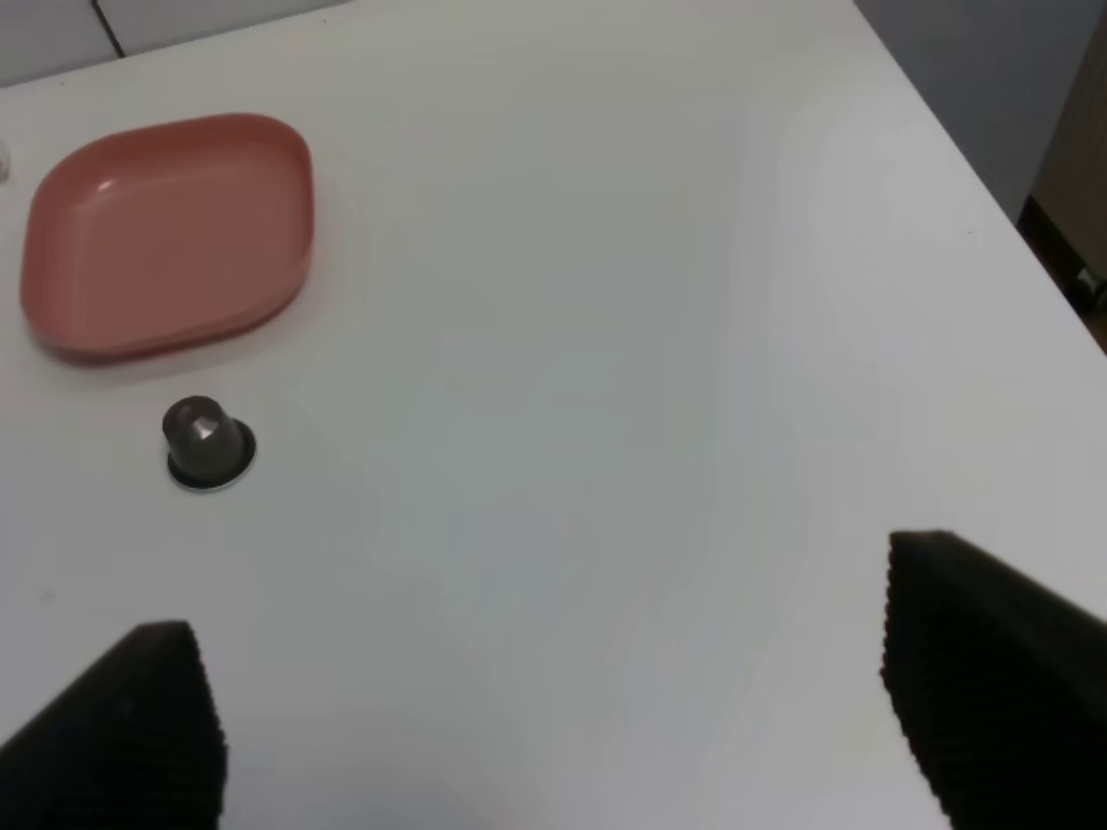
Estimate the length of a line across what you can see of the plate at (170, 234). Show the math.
True span ≈ 13.2 cm
Opposite edges: (23, 264), (313, 209)
Apparent span = √((313 - 23)² + (264 - 209)²) = 295 px
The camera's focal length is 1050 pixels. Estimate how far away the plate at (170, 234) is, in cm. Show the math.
Depth = focal length · true span / apparent span = 1050 · 13.2 / 295 = 47.0 cm
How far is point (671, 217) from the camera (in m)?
0.514
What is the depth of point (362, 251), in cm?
50.2
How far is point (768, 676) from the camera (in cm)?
36.5
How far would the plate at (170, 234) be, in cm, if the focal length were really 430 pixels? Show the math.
Depth = focal length · true span / apparent span = 430 · 13.2 / 295 = 19.2 cm
